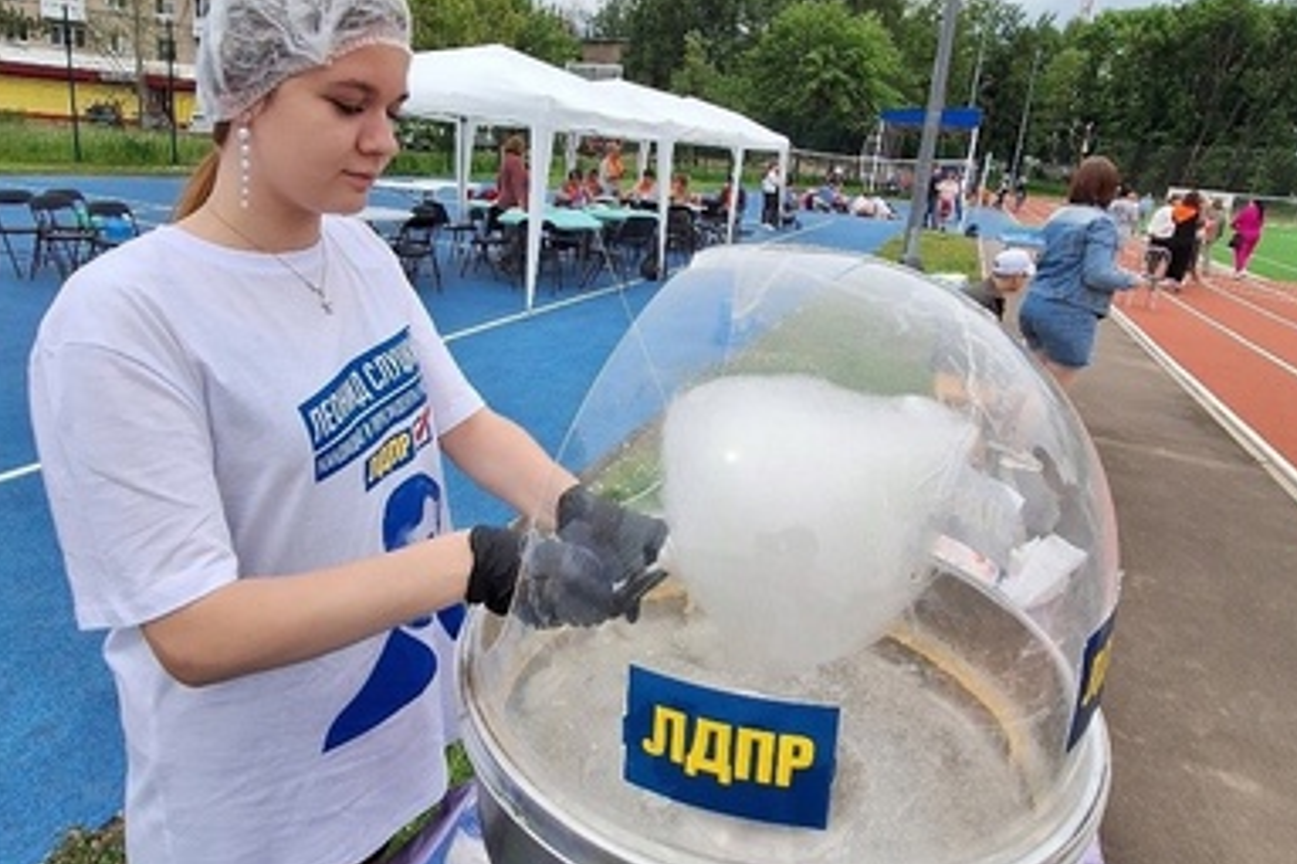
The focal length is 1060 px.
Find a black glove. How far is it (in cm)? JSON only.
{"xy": [614, 543], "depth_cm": 91.8}
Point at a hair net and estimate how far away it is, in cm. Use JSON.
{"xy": [292, 15], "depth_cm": 113.6}
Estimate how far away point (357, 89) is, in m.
1.160
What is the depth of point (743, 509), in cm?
80.4
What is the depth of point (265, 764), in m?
1.205
